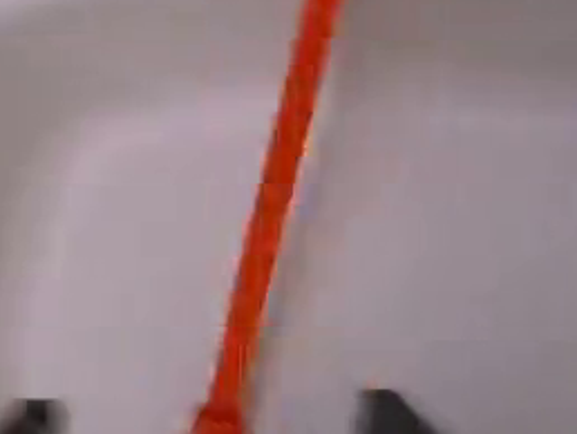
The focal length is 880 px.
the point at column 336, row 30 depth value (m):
0.166
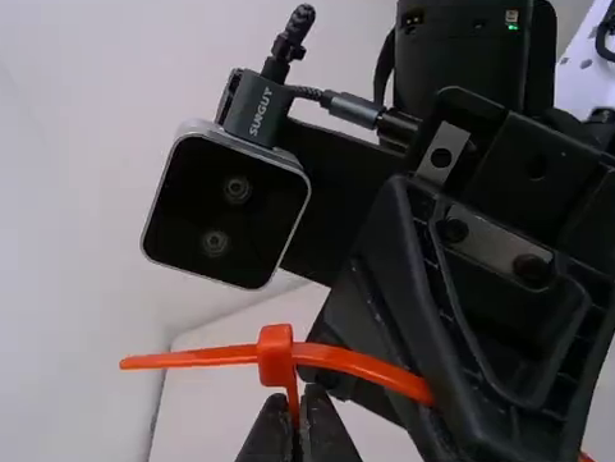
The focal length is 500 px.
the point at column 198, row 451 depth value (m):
0.708
